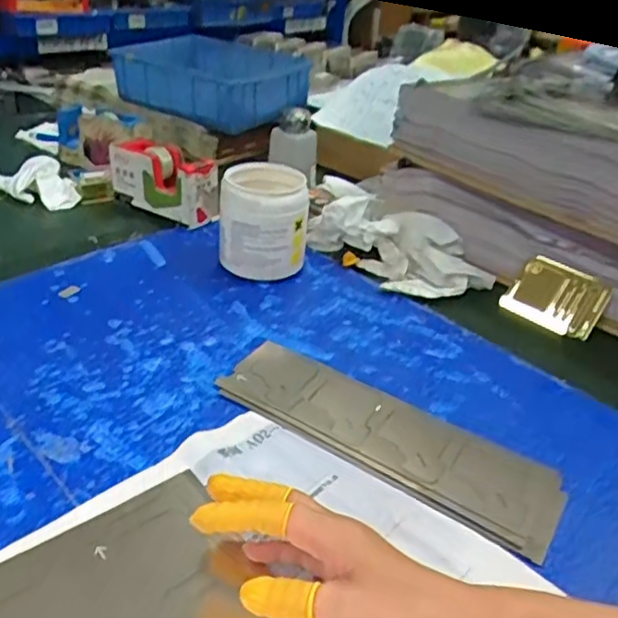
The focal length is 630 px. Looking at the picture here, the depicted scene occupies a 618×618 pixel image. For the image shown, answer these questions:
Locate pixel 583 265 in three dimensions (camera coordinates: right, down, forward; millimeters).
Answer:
(292, -47, 665)

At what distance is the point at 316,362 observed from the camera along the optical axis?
22.59 inches

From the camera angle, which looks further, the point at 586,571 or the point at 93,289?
the point at 93,289

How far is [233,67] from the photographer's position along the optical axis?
3.269 ft

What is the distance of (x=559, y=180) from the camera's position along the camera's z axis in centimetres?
62.9

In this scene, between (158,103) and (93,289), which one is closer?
(93,289)

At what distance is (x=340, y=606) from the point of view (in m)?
0.308

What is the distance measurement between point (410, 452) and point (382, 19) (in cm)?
221.1

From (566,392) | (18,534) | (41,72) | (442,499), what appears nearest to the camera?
(18,534)

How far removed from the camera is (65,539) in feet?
1.308

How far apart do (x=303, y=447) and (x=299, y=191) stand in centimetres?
28.5

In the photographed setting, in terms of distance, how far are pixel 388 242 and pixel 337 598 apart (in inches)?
18.75

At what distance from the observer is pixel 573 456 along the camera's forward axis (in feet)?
1.659

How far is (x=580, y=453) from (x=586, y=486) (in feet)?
0.117

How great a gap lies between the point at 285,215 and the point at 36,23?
1578 millimetres

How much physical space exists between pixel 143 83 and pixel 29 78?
117.1 centimetres

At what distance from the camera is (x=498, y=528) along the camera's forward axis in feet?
1.427

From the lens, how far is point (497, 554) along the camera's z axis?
421 millimetres

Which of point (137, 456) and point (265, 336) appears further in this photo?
point (265, 336)

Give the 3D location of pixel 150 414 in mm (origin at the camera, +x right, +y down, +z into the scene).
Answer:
(-127, 85, 501)

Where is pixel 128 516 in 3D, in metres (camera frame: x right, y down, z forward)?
(-0.120, 0.138, 0.416)

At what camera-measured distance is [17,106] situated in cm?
194.6

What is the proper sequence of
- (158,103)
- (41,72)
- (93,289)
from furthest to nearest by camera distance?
(41,72)
(158,103)
(93,289)
